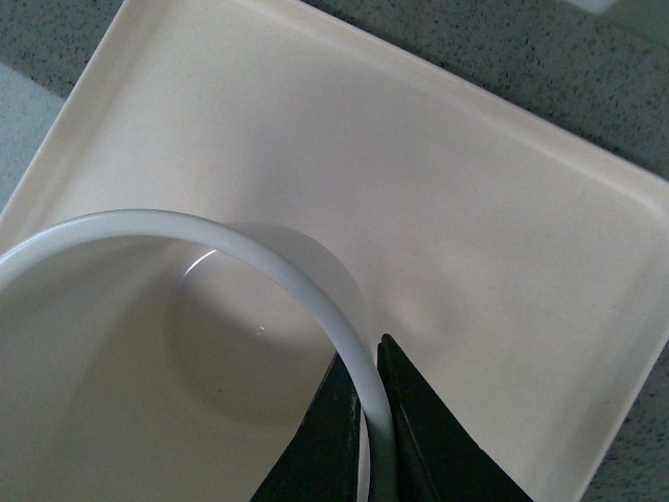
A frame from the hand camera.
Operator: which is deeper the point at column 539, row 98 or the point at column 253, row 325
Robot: The point at column 539, row 98
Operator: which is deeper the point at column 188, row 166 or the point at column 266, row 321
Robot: The point at column 188, row 166
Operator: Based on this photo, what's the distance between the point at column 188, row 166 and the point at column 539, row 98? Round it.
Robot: Around 18 cm
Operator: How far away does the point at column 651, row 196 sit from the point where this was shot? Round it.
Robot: Around 19 cm
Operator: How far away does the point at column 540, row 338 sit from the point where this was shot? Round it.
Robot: Around 20 cm
